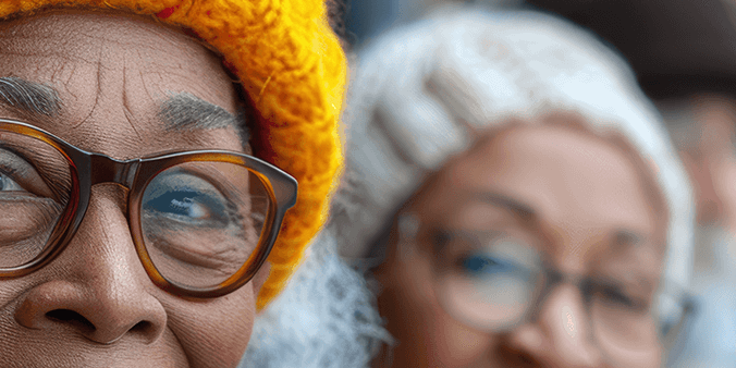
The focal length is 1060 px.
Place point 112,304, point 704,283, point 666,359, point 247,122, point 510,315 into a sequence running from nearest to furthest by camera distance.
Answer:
point 112,304, point 247,122, point 510,315, point 666,359, point 704,283

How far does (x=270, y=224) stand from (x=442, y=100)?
79cm

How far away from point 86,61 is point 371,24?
315cm

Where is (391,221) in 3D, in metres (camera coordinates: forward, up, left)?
(2.16, -0.08, -0.05)

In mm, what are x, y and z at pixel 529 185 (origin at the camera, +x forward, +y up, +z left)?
(2083, -4, -307)

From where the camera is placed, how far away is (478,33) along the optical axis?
2.30 metres

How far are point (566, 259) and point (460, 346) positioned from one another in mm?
265

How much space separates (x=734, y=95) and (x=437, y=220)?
147cm

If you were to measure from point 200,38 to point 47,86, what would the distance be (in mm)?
240

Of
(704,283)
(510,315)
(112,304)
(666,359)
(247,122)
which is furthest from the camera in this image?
(704,283)

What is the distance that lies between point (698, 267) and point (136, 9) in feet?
8.20

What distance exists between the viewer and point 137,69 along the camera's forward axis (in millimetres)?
1360

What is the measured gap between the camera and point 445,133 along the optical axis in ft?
6.99

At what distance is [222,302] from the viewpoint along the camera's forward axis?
144 cm

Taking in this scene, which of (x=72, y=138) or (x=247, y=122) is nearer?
(x=72, y=138)

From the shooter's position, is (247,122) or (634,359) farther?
(634,359)

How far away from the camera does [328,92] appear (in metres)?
1.57

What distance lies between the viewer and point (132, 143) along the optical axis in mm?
1341

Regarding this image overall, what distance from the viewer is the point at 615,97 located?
2.23 metres

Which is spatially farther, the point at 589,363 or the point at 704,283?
the point at 704,283

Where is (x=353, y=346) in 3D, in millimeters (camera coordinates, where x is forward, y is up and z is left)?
(2058, -316, 30)

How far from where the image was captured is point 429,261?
2105 mm

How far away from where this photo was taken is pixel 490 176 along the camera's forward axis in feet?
6.88
